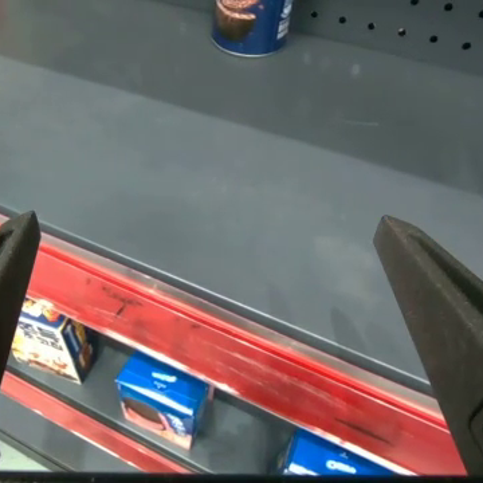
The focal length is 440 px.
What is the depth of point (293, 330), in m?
0.229
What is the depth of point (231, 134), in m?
0.322
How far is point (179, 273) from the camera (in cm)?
24.9
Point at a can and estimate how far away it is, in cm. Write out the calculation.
Pixel: (251, 20)
Edges: (213, 28), (287, 28)
Apparent size = 287 - 213 = 74 px
True size ~ 6.4 cm
Distance = focal length * true size / apparent size = 440 * 6.4 / 74 = 38.1 cm
